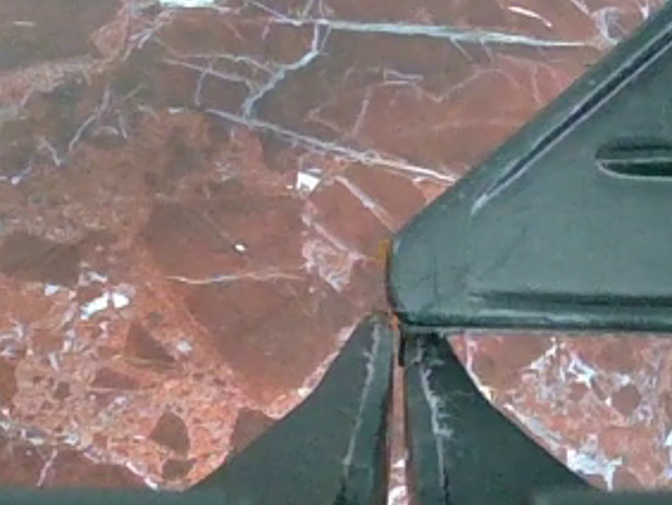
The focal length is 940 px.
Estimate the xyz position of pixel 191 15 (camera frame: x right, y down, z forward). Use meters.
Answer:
(-0.068, -0.114, 0.449)

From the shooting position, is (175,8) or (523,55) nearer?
(175,8)

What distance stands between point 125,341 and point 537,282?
25.2 centimetres

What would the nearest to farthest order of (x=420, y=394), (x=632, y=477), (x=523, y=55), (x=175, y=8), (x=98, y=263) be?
(x=420, y=394), (x=98, y=263), (x=632, y=477), (x=175, y=8), (x=523, y=55)

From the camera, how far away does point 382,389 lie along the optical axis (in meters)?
0.117

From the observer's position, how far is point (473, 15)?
53.5 cm

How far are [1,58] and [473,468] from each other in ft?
1.172

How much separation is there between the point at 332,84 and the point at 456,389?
0.365 m

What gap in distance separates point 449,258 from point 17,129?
29.4 cm

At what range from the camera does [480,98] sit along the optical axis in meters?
0.499

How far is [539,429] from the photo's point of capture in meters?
0.405

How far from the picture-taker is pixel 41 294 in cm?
35.1

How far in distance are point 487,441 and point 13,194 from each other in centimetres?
30.8

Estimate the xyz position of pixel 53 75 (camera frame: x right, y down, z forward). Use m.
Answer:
(-0.119, -0.075, 0.401)

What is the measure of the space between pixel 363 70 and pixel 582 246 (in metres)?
0.363

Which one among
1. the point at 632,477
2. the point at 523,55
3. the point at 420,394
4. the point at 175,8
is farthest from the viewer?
the point at 523,55

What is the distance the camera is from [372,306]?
405 mm

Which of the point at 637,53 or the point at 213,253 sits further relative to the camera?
the point at 213,253

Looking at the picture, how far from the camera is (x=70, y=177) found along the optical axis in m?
0.380

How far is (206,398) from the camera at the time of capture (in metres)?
0.355

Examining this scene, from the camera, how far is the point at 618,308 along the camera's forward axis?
12.3cm

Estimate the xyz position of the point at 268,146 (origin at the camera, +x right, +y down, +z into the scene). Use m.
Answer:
(-0.030, -0.048, 0.426)

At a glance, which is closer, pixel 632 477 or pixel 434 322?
pixel 434 322
